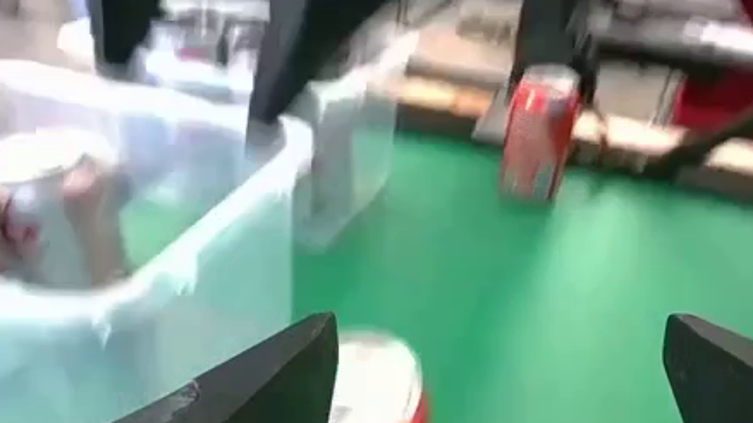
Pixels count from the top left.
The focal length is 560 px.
If a robot mixed up left and right and fetched what it thought was the right one of the soda can at [45, 167] and the silver-and-red can at [545, 104] in this image, which would it bring, the silver-and-red can at [545, 104] or the soda can at [45, 167]? Answer in JSON.
Answer: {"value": "the soda can"}
After turning the image 90 degrees counterclockwise, is the soda can at [45, 167] above or below the silver-and-red can at [545, 104]? Answer in JSON.
Answer: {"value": "below"}
Under the rule 'ignore the silver-and-red can at [545, 104] unless it is the nearer of it and the soda can at [45, 167] to the lens', is the silver-and-red can at [545, 104] ignored? Answer in JSON.
Answer: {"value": "yes"}
